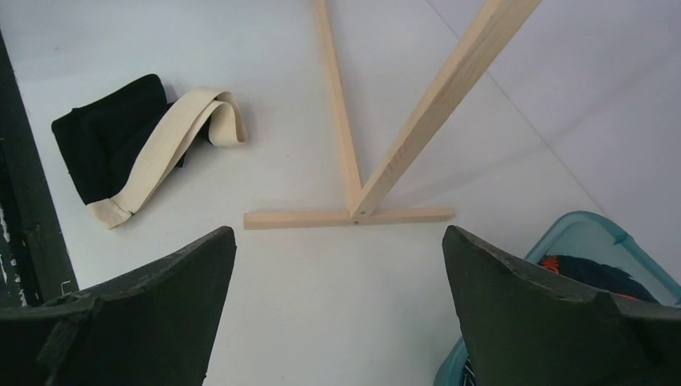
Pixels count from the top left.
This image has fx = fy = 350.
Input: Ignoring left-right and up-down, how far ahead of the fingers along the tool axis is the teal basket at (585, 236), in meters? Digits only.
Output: 0.151
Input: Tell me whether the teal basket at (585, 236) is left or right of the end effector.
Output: right
